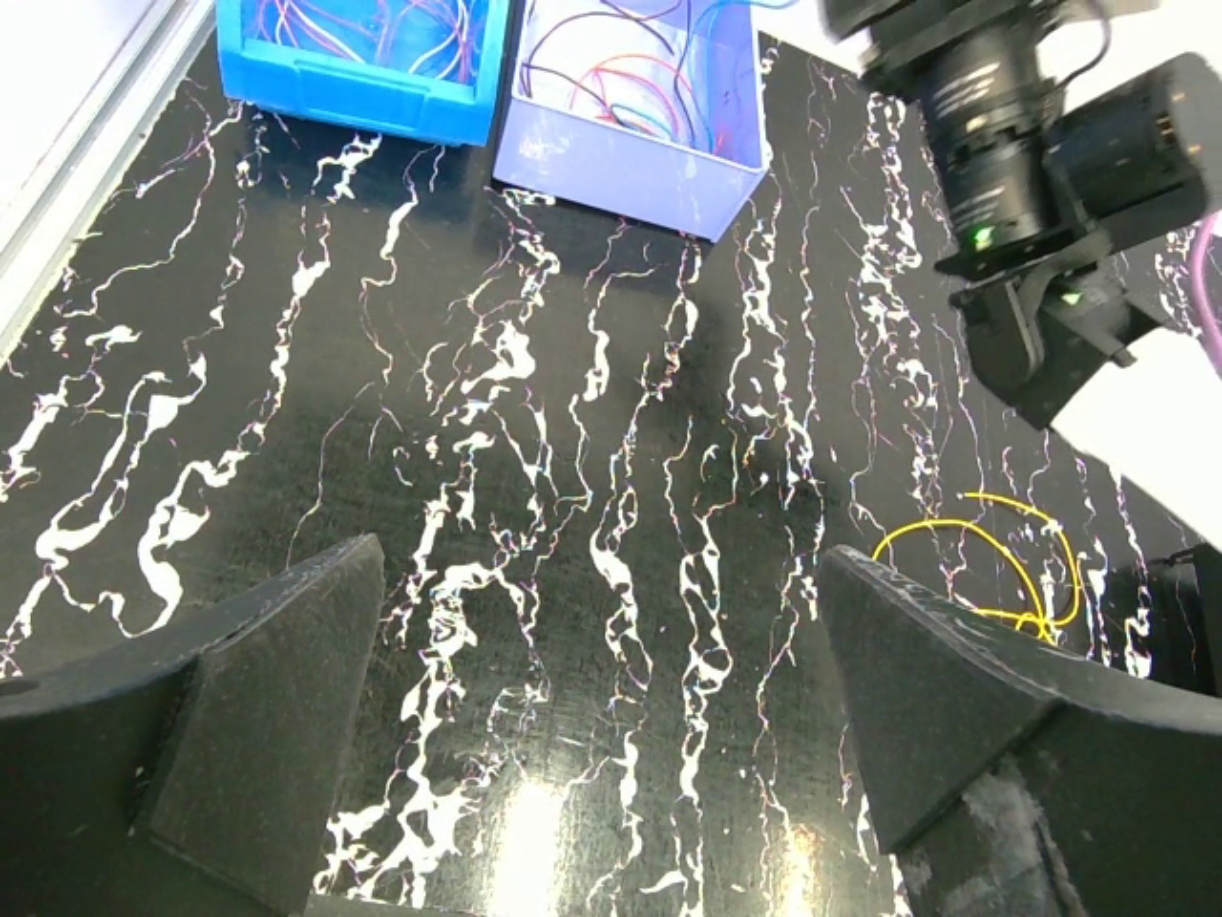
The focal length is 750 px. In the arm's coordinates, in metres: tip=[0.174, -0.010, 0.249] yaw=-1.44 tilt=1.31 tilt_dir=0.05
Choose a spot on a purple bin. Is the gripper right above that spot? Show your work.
Purple bin: at (680, 170)
Where the gripper would land: (454, 704)
Error right in the image ~ 0.104 m
Error up in the image ~ 0.328 m
Image right, in the arm's axes = (cos(yaw), sin(yaw)) = (cos(-1.44), sin(-1.44)) = (0.130, -0.991)
Image up, in the arm's axes = (-sin(yaw), cos(yaw)) = (0.991, 0.130)
Move = error right * image right + error up * image up = 0.104 * (0.130, -0.991) + 0.328 * (0.991, 0.130) = (0.339, -0.060) m
New position = tip + move = (0.174, -0.010) + (0.339, -0.060) = (0.513, -0.070) m
Length of the move = sqrt(0.339**2 + (-0.060)**2) = 0.344 m
Lined up (within 0.02 m)? 0.344 >= 0.02, so no
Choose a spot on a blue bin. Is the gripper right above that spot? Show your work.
Blue bin: at (308, 58)
Where the gripper would land: (454, 704)
Error right in the image ~ -0.124 m
Error up in the image ~ 0.336 m
Image right, in the arm's axes = (cos(yaw), sin(yaw)) = (cos(-1.44), sin(-1.44)) = (0.130, -0.991)
Image up, in the arm's axes = (-sin(yaw), cos(yaw)) = (0.991, 0.130)
Move = error right * image right + error up * image up = -0.124 * (0.130, -0.991) + 0.336 * (0.991, 0.130) = (0.317, 0.167) m
New position = tip + move = (0.174, -0.010) + (0.317, 0.167) = (0.491, 0.157) m
Length of the move = sqrt(0.317**2 + 0.167**2) = 0.358 m
Lined up (within 0.02 m)? 0.358 >= 0.02, so no
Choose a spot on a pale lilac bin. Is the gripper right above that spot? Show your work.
Pale lilac bin: at (608, 167)
Where the gripper would land: (454, 704)
Error right in the image ~ 0.059 m
Error up in the image ~ 0.330 m
Image right, in the arm's axes = (cos(yaw), sin(yaw)) = (cos(-1.44), sin(-1.44)) = (0.130, -0.991)
Image up, in the arm's axes = (-sin(yaw), cos(yaw)) = (0.991, 0.130)
Move = error right * image right + error up * image up = 0.059 * (0.130, -0.991) + 0.330 * (0.991, 0.130) = (0.335, -0.016) m
New position = tip + move = (0.174, -0.010) + (0.335, -0.016) = (0.509, -0.026) m
Length of the move = sqrt(0.335**2 + (-0.016)**2) = 0.335 m
Lined up (within 0.02 m)? 0.335 >= 0.02, so no
